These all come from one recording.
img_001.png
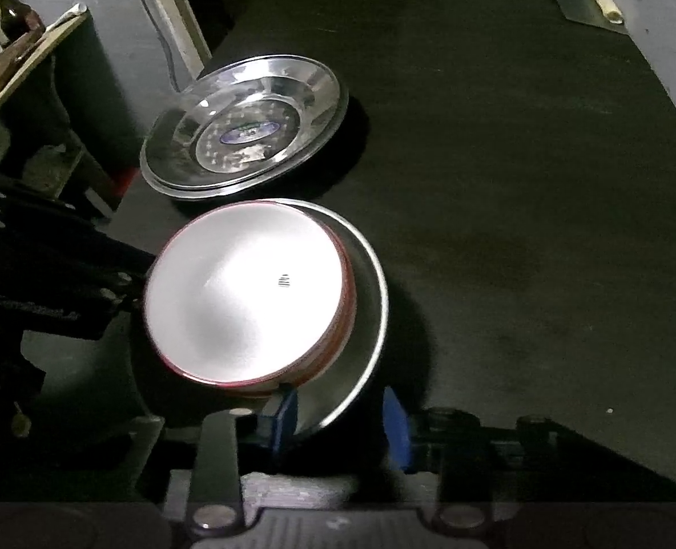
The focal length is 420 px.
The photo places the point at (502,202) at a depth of 254 mm.
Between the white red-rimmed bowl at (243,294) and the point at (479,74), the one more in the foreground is the white red-rimmed bowl at (243,294).
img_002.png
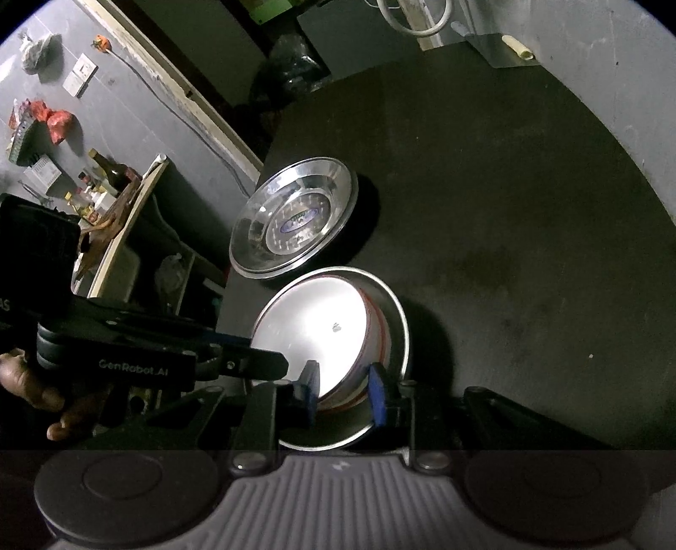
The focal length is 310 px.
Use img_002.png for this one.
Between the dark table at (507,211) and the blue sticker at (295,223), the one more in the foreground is the dark table.
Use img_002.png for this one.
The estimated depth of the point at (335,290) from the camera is 189 mm.
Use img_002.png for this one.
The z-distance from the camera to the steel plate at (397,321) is 171 mm.
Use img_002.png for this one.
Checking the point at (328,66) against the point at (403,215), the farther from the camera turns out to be the point at (328,66).
